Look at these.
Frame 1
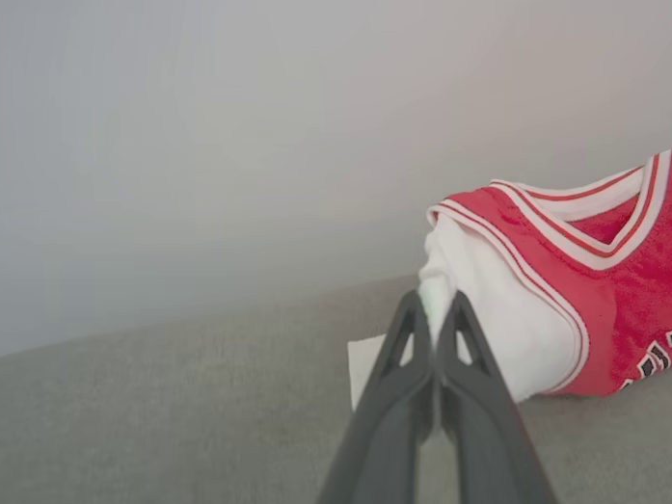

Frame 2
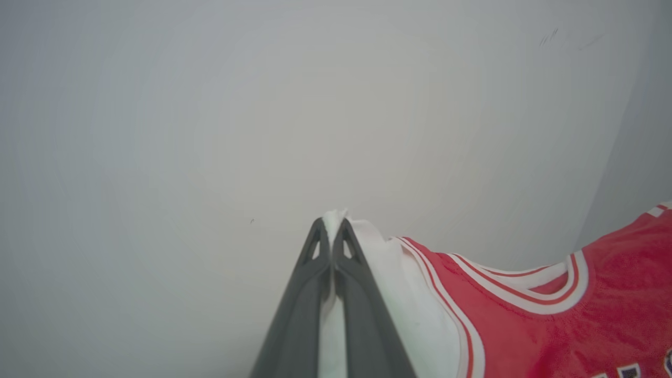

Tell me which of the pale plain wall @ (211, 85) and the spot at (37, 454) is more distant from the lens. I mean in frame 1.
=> the pale plain wall @ (211, 85)
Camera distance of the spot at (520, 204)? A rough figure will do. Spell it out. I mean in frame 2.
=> fifty-five centimetres
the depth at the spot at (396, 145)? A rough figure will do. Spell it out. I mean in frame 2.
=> forty-six centimetres
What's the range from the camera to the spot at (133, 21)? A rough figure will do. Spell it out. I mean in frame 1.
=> thirty-one centimetres
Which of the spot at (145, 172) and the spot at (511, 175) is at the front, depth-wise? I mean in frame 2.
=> the spot at (145, 172)
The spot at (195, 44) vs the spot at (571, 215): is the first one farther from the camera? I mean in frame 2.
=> no
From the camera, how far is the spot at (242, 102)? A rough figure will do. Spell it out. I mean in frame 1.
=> thirty-five centimetres
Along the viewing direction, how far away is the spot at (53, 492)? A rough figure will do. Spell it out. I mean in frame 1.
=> twenty-eight centimetres
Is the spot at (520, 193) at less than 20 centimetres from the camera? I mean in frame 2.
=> no
